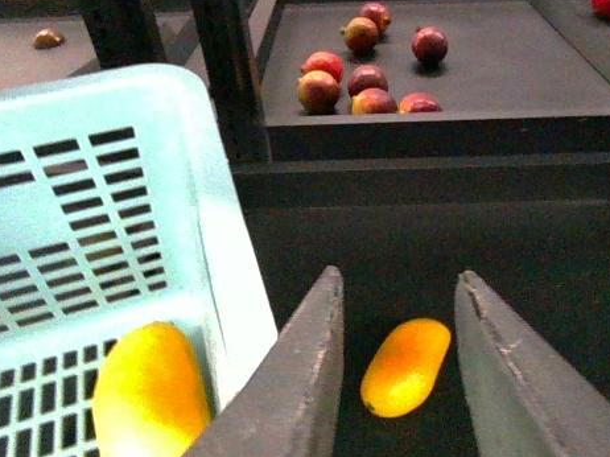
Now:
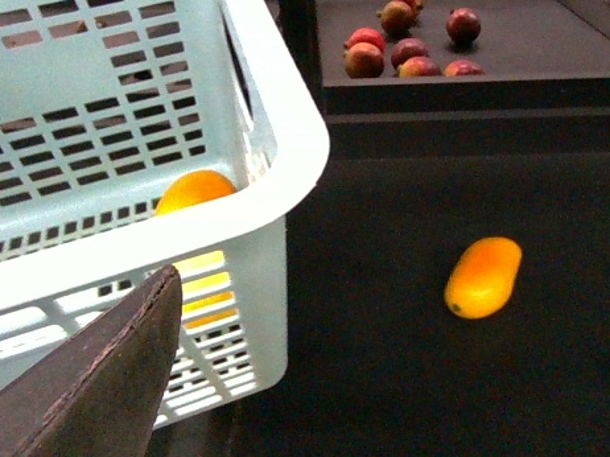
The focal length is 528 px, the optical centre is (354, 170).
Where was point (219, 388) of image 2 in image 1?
out of view
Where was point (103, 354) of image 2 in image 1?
on the gripper
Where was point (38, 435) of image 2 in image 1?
on the gripper
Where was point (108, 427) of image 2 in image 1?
on the gripper
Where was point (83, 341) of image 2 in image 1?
on the gripper
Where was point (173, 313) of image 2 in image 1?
on the gripper
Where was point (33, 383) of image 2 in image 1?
on the gripper
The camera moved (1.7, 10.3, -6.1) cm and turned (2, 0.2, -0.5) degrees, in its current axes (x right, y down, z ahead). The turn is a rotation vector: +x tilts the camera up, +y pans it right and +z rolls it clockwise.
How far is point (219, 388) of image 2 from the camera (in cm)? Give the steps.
In image 1: out of view, so can't triangulate
Depth ≈ 28.8 cm
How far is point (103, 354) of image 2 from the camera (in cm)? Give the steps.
In image 1: it moves with the camera, so can't triangulate
Depth ≈ 7.4 cm
